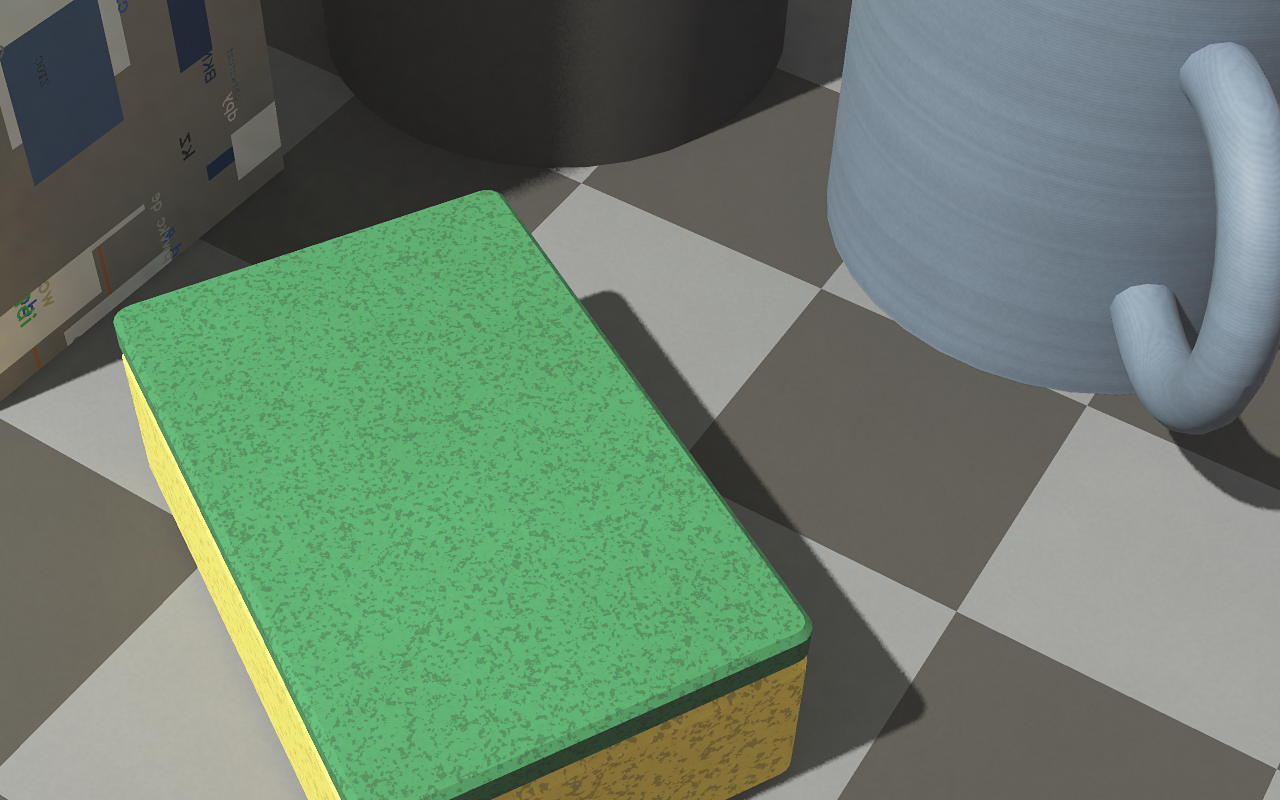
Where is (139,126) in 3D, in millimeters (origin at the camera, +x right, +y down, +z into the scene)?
(-77, -42, 293)

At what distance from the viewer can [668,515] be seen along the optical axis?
0.240m

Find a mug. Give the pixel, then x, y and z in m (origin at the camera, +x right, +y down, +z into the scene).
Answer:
[1070,191], at (0.062, -0.030, 0.273)

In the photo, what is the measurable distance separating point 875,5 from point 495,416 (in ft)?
0.290

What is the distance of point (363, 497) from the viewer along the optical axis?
241mm

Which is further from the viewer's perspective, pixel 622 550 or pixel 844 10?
pixel 844 10

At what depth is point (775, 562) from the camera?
27.7 cm

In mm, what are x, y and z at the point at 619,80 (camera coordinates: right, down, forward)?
(-3, -54, 322)

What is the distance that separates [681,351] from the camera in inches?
12.01

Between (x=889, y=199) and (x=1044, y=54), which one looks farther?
(x=889, y=199)

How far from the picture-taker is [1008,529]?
0.282 meters

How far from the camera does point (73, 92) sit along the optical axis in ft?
0.908

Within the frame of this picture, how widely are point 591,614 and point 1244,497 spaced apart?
11.4 centimetres

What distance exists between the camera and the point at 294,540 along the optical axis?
0.773 feet

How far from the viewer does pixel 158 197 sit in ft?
0.999

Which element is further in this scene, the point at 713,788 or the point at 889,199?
the point at 889,199

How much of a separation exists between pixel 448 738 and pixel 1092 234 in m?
0.124

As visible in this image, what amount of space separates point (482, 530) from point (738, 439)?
6.6 centimetres
